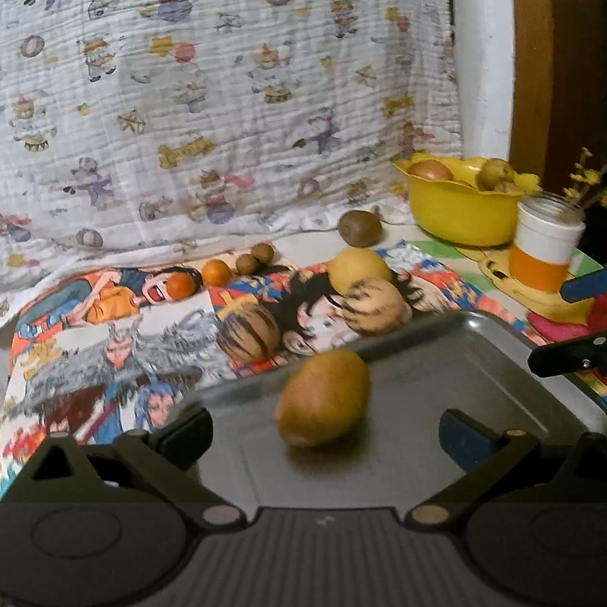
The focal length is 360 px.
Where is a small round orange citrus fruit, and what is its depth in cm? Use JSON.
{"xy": [217, 274], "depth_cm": 39.4}
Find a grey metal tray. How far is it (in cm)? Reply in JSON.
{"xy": [460, 359], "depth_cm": 29.4}
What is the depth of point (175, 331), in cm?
34.1
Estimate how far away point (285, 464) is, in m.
0.223
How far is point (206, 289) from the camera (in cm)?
40.0
